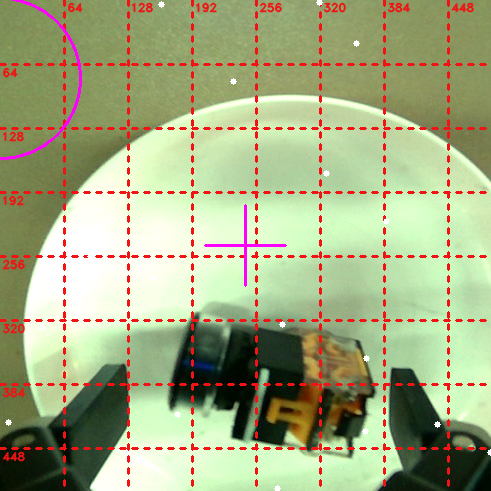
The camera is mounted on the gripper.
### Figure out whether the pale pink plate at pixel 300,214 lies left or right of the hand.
Right

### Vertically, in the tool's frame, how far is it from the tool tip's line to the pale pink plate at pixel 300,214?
Up: 0.060 m

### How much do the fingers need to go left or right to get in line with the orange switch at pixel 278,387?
Right: 0.006 m

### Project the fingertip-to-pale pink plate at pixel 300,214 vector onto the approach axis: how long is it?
Around 0.008 m

